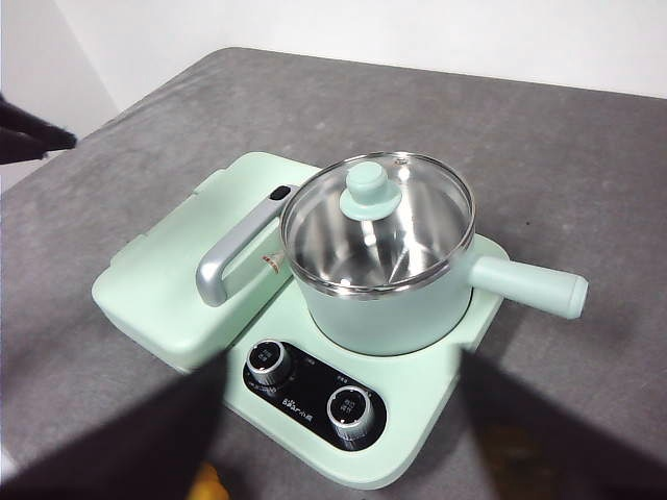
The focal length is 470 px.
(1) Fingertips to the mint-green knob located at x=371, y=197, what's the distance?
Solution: It's 0.240 m.
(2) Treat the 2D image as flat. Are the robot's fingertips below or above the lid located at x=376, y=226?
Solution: The robot's fingertips appear below the lid located at x=376, y=226 in the 2D image.
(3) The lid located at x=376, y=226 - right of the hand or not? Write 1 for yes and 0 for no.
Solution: 1
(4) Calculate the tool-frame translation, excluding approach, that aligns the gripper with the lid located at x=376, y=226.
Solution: Go 0.026 m to the right and 0.042 m down.
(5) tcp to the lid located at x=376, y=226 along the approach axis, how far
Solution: I'd say 0.235 m.
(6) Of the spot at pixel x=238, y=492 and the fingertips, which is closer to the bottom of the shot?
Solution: The spot at pixel x=238, y=492 is nearer the bottom of the shot than the fingertips.
